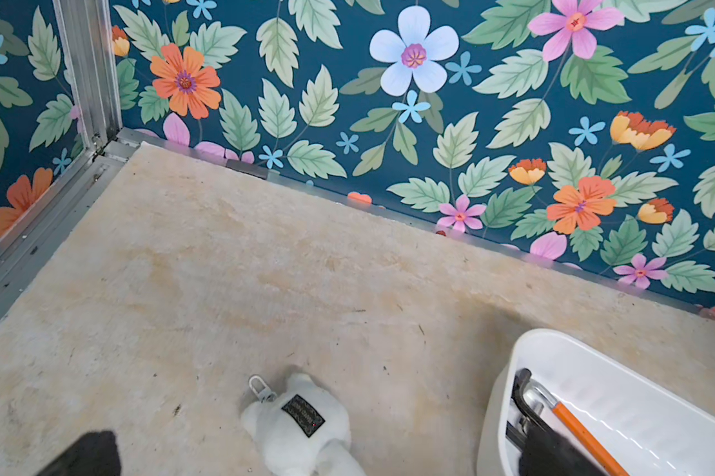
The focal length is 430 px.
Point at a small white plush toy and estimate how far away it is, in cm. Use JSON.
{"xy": [294, 424], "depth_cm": 31.2}
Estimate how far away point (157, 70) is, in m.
0.52
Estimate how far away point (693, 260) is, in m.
0.53
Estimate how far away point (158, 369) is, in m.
0.36
